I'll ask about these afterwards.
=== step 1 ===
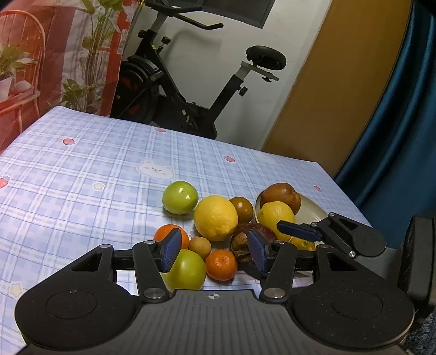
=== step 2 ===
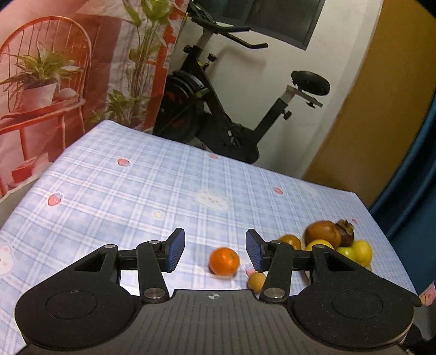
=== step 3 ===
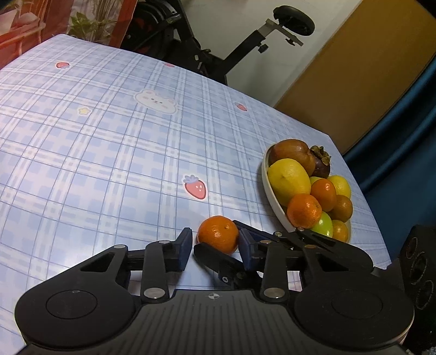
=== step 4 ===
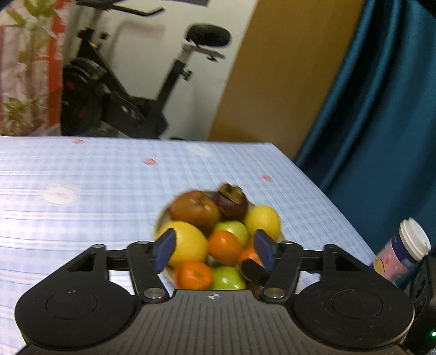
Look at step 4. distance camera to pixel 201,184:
0.379 metres.
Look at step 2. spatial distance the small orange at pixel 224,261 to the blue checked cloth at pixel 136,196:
0.173 metres.
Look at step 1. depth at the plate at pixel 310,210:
0.375 metres.
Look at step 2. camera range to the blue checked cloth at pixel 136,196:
0.311 metres.
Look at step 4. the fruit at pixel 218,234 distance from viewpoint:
0.217 metres.
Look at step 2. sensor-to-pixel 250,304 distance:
0.055 metres.
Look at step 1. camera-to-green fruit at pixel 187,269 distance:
0.169 metres.
